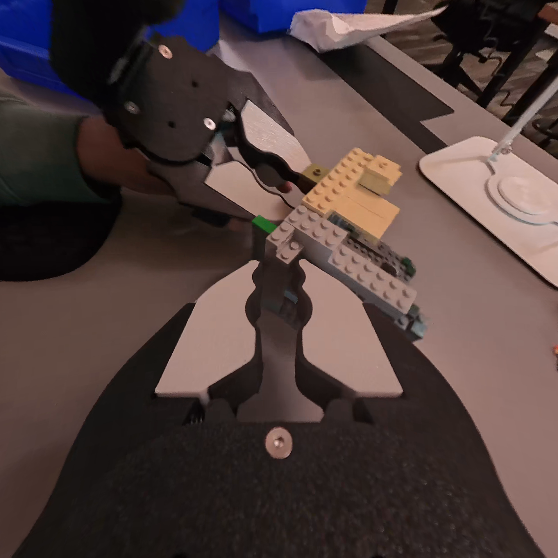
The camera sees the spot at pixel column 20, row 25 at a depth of 300 millimetres.
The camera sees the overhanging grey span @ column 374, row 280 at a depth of 122 millimetres.
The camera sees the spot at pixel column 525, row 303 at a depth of 229 millimetres.
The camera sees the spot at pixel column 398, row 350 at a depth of 75 millimetres.
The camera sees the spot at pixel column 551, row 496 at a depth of 159 millimetres.
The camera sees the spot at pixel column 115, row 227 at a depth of 225 millimetres.
